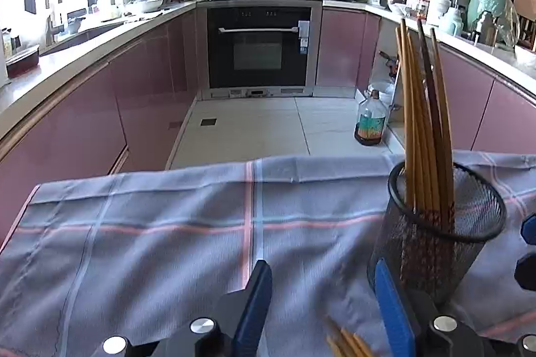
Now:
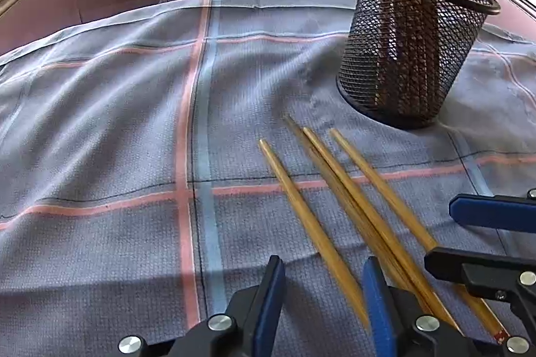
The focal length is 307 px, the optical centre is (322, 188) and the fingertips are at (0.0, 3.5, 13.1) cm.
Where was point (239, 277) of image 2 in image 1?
out of view
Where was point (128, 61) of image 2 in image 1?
[185, 241]
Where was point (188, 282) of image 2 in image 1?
out of view
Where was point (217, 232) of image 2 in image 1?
out of view
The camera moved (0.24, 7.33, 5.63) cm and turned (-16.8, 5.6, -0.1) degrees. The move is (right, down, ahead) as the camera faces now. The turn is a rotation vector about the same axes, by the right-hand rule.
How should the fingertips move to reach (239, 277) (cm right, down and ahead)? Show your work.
Same point in image 1: out of view, so can't triangulate
Depth ≈ 12.2 cm
Right of the camera ≈ -3.5 cm
Down from the camera ≈ 3.7 cm
Offset = (right, down, depth) − fingertips = (-3.5, 3.7, 12.2) − (0.0, 3.5, 13.1) = (-3.5, 0.2, -0.9) cm
Is that point where the fingertips would close? maybe
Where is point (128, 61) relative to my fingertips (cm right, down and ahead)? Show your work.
Same point in image 1: (185, 241)
Lens distortion: too large to triangulate
Depth ≈ 18.6 cm
Right of the camera ≈ -15.0 cm
Down from the camera ≈ -9.8 cm
Offset = (right, down, depth) − fingertips = (-15.0, -9.8, 18.6) − (0.0, 3.5, 13.1) = (-15.0, -13.3, 5.5) cm
Is that point where the fingertips would close? no
